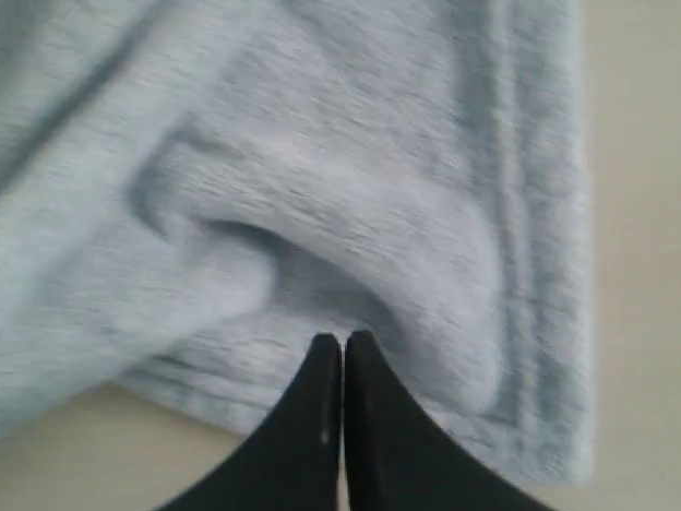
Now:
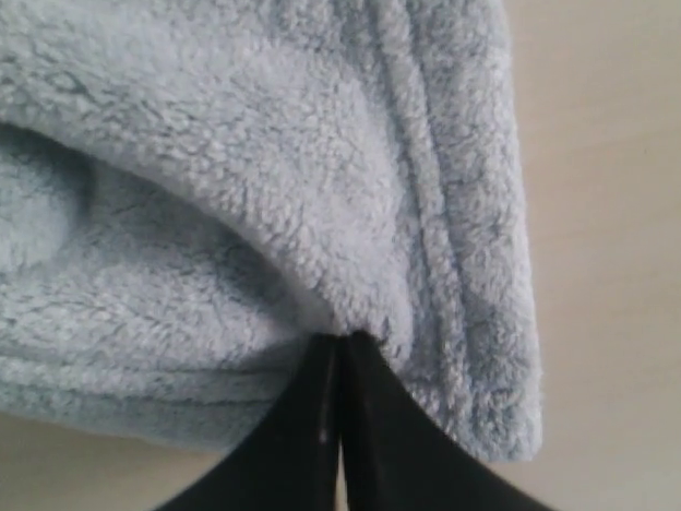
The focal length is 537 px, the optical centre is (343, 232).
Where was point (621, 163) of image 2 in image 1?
[662, 269]
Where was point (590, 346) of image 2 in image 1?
[643, 409]
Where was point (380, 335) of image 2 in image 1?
[479, 388]
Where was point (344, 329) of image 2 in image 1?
[453, 381]
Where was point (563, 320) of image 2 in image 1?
[621, 387]
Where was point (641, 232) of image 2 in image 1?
[680, 321]
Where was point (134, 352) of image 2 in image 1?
hidden
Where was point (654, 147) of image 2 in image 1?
out of view
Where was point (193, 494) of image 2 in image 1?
on the gripper
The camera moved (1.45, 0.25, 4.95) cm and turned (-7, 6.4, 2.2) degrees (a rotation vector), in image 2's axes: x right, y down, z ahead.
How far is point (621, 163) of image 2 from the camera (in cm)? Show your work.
Same point in image 1: (662, 269)
Lens distortion: small
Without the rotation = (662, 269) rotated by (7, -6.4, -2.2) degrees = (586, 193)
Disparity in x = 586 - 621 = -35 px
Pixels from centre = 586 - 343 = 243 px
Depth = (focal length * move right - pixels from centre * move ahead) / disparity = (537 * 1.45 - 243 * 4.95) / (-35) = (778.65 - 1202.85) / (-35) = -424.2 / (-35) = 12.1 cm
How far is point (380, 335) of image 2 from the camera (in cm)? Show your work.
Same point in image 1: (479, 388)
Lens distortion: small
Without the rotation = (479, 388) rotated by (7, -6.4, -2.2) degrees = (418, 312)
Disparity in x = 418 - 380 = 38 px
Pixels from centre = 418 - 343 = 75 px
Depth = (focal length * move right - pixels from centre * move ahead) / disparity = (537 * 1.45 - 75 * 4.95) / 38 = (778.65 - 371.25) / 38 = 407.4 / 38 = 10.7 cm
